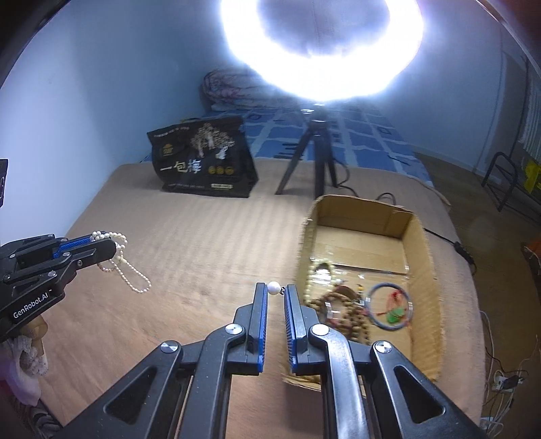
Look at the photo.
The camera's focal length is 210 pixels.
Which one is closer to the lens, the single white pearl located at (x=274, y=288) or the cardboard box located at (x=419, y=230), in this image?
single white pearl

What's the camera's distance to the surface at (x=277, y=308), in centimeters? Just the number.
25.9

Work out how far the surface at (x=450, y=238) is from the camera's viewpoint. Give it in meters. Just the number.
0.317

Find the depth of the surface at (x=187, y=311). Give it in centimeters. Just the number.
25.9

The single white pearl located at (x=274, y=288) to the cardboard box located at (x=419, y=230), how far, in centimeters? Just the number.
26.2

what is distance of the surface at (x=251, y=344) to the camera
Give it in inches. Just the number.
2.8

